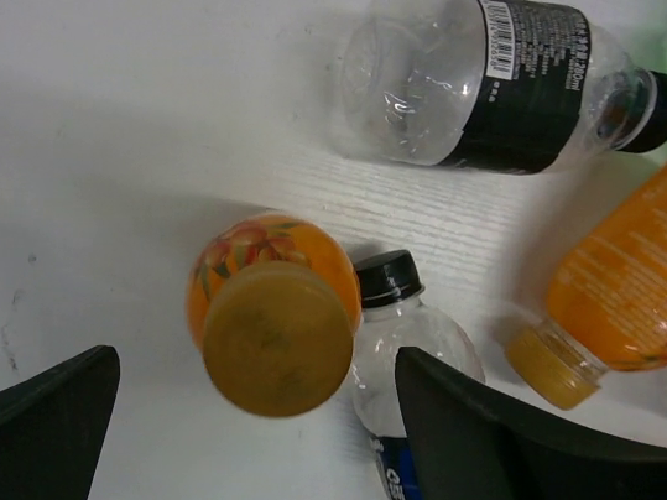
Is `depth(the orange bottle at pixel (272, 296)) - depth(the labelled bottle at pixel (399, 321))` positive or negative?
negative

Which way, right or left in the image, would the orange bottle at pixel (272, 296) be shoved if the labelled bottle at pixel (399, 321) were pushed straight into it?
left

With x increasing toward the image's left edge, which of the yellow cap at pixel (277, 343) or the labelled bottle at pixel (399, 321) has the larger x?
the yellow cap

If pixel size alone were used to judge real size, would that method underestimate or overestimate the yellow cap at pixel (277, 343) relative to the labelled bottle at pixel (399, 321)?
overestimate

